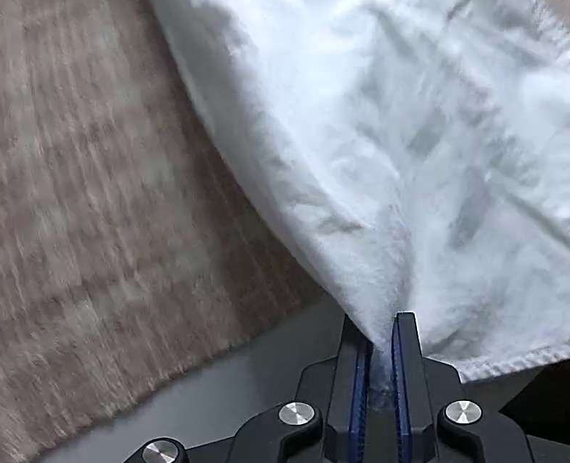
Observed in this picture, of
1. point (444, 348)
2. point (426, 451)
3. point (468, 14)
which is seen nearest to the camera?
point (426, 451)

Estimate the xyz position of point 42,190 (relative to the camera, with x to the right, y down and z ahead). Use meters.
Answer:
(-0.102, -0.015, 0.166)

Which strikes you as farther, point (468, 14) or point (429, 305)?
point (468, 14)

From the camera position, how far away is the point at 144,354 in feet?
0.499

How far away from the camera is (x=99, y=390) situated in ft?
0.478

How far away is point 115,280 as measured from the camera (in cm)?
15.9

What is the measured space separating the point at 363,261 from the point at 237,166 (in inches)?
2.31

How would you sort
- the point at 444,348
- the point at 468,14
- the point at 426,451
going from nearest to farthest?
the point at 426,451 < the point at 444,348 < the point at 468,14

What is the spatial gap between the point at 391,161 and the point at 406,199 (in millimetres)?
17

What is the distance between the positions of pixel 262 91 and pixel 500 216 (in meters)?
0.110

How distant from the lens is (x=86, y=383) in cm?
14.6

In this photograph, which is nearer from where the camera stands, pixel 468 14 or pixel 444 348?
pixel 444 348

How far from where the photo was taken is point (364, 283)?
0.419 feet

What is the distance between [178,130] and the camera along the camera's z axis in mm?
180

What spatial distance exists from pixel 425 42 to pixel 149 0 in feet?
0.458

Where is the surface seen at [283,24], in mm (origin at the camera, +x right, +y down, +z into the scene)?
(-4, -90, 182)

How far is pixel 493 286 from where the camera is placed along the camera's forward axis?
15.9cm

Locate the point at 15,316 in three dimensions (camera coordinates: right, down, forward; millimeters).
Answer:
(-107, 33, 150)

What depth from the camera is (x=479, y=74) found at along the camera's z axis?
19.2 cm

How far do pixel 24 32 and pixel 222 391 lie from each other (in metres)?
0.198

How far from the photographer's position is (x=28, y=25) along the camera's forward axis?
18.9 centimetres

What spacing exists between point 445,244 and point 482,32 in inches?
4.91
